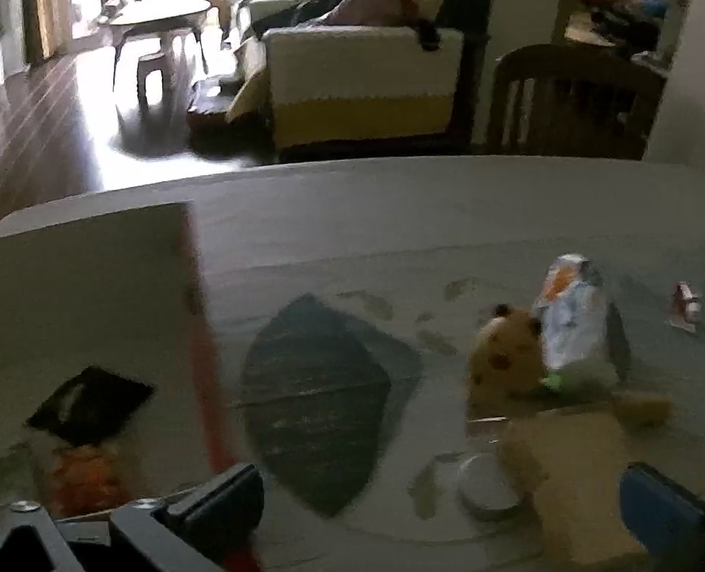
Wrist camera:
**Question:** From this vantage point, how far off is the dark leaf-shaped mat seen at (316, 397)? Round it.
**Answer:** 0.36 m or so.

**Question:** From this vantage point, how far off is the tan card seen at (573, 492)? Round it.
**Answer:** 0.26 m or so.

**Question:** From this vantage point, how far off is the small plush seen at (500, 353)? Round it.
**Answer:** 0.31 m or so.

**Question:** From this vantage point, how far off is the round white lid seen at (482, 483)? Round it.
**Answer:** 0.30 m or so.

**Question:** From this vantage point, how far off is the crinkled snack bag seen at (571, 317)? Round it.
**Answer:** 0.33 m or so.

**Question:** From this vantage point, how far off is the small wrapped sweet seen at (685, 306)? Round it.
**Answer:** 0.42 m or so.

